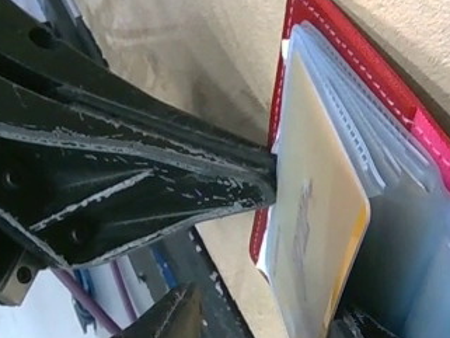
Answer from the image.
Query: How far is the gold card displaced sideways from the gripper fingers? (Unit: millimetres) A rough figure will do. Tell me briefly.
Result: It comes to 15 millimetres right.
